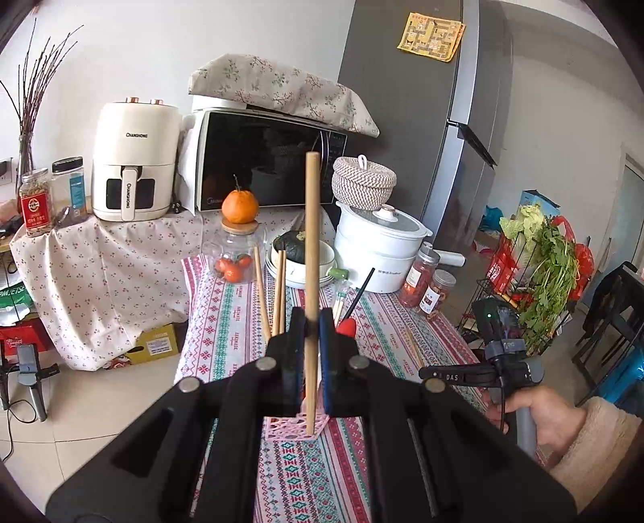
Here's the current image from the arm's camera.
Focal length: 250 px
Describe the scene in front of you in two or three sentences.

A table with a colourful patterned cloth holds a white lidded pot, jars, an orange and a pink basket, with a microwave behind it. A white air fryer sits on a flowered cloth to the left, and a tall grey fridge stands at the back. Black gripper jaws reach in from the bottom, and a person's hand holds another black device on the right.

Camera distance of the point at <508, 162>?

205.8 centimeters.

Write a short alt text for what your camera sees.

Black gripper jaws hold a wooden stick over a cluttered kitchen table with a patterned cloth.

The point at <351, 130> or the pink utensil holder seen at <297, 426>: which one is farther away from the camera?

The point at <351, 130>.

How far apart are the point at <415, 339> and the pink utensil holder seen at <297, 426> in real space, point to point?

33.9 centimeters.

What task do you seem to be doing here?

Moving a wooden stick at the pink holder

